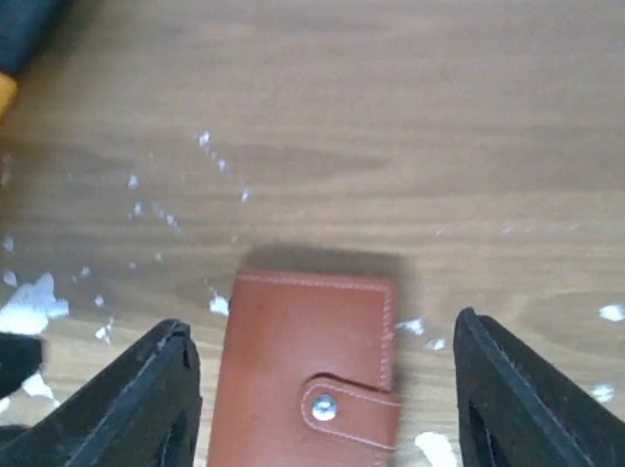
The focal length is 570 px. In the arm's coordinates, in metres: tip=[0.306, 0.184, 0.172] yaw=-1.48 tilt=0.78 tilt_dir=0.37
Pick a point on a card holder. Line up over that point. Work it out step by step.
Card holder: pixel (308, 408)
Going straight down, the gripper lands at: (426, 333)
Offset right in the picture: about -0.047 m
Offset up in the picture: about -0.028 m
Picture right, in the arm's axes = (cos(yaw), sin(yaw)) = (cos(-1.48), sin(-1.48)) = (0.091, -0.996)
Picture up, in the arm's axes = (-sin(yaw), cos(yaw)) = (0.996, 0.091)
Move = offset right * picture right + offset up * picture up = -0.047 * (0.091, -0.996) + (-0.028) * (0.996, 0.091) = (-0.032, 0.044) m
Target = tip + move = (0.306, 0.184) + (-0.032, 0.044) = (0.274, 0.228) m
Distance to move = sqrt((-0.032)^2 + 0.044^2) = 0.054 m
Already lined up (within 0.02 m)? 0.054 >= 0.02, so no
